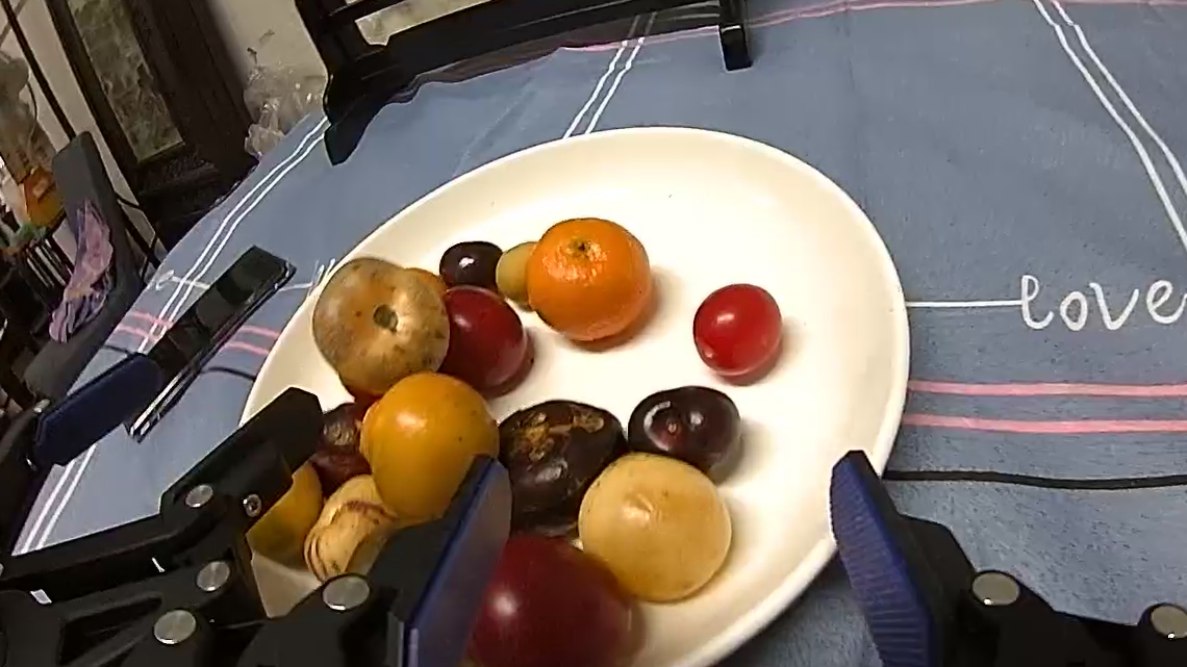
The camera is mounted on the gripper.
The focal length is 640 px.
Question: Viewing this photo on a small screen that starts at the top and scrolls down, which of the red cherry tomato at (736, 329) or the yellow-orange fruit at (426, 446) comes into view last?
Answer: The yellow-orange fruit

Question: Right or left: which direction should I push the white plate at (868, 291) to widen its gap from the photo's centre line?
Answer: Right

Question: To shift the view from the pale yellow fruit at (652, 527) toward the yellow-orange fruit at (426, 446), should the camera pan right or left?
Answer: Left

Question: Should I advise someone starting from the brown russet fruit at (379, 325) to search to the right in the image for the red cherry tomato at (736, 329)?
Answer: Yes

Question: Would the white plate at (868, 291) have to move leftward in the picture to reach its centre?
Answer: Yes

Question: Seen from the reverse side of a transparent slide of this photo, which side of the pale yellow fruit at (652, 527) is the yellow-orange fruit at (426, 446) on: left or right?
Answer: Right

